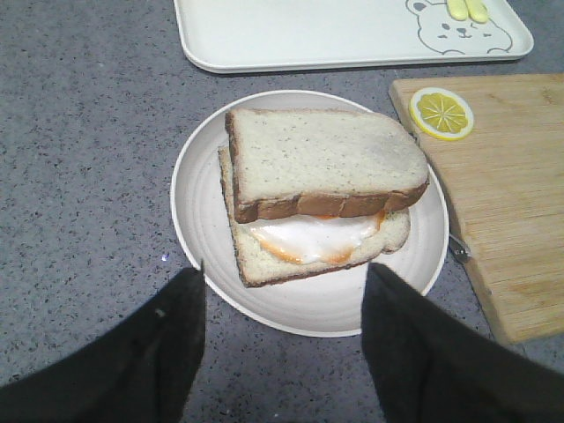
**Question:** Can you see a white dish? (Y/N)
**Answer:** Y

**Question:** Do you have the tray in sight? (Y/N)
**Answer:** Y

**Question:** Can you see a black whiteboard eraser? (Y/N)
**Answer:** N

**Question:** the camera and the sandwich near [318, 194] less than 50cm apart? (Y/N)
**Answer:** Y

